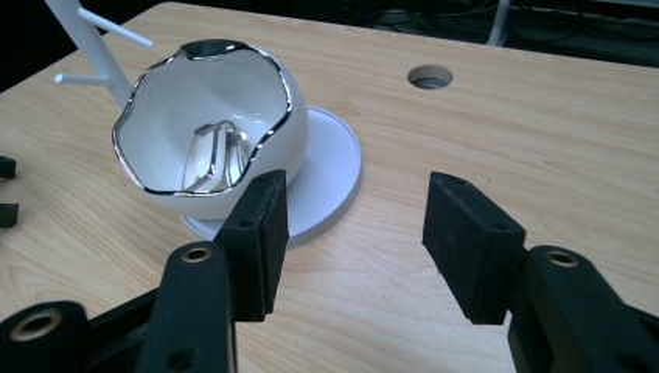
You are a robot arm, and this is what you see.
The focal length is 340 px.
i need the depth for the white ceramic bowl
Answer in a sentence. The z-distance from the camera to the white ceramic bowl is 30.1 centimeters.
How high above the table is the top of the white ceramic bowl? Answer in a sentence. The top of the white ceramic bowl is 11.7 centimeters above the table.
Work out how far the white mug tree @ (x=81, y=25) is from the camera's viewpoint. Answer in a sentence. The white mug tree @ (x=81, y=25) is at a depth of 26.1 centimeters.
